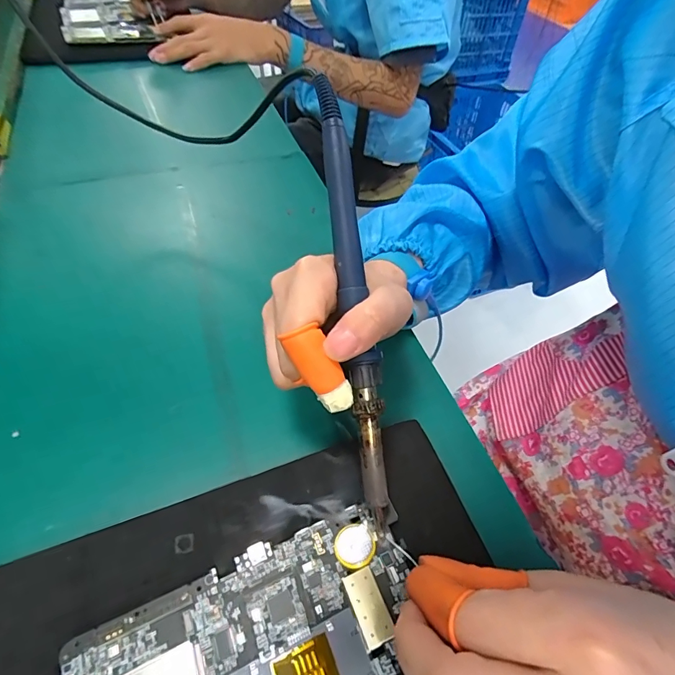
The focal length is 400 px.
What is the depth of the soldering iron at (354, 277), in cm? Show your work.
Edge pixels: (330, 84), (379, 533)
Real size across the view ≈ 23.2 cm
Size in pixels = √((379 − 330)² + (533 − 84)²) = 452 px
Depth = focal length × real size ÷ size in pixels = 400 × 23.2 ÷ 452 = 20.5 cm
